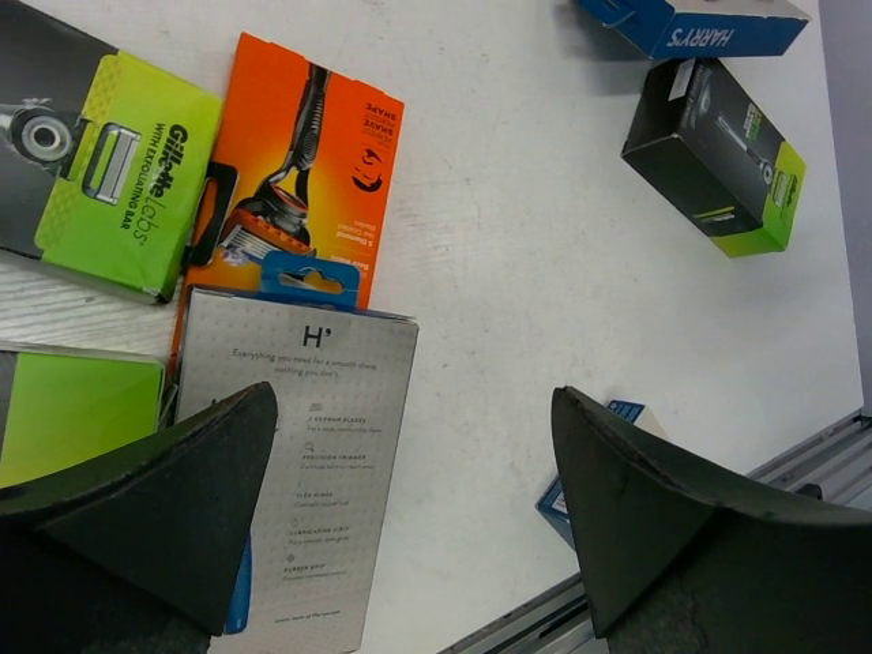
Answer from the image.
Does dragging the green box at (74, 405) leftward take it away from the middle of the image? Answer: Yes.
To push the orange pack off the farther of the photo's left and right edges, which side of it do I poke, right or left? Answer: Left.
